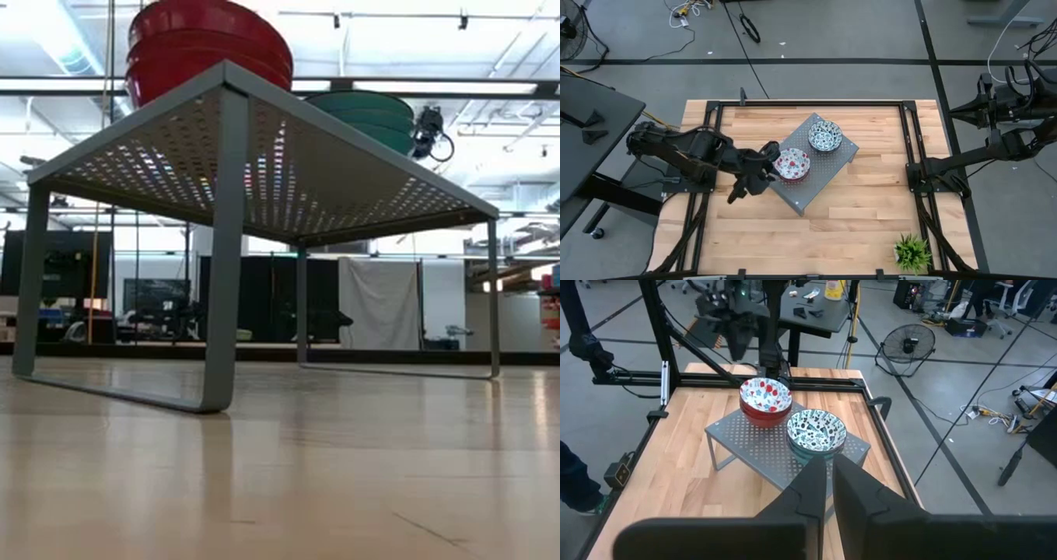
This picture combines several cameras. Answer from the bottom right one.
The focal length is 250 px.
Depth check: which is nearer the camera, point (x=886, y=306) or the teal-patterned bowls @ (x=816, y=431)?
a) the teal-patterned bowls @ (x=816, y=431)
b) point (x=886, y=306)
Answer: a)
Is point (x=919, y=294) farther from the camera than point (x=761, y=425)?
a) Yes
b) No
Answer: a)
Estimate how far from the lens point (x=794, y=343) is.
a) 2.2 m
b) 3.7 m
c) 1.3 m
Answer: c)
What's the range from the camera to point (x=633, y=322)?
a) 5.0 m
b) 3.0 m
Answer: b)
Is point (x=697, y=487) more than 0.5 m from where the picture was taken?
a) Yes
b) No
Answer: a)
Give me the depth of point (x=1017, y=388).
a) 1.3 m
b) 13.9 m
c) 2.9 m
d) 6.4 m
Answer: c)
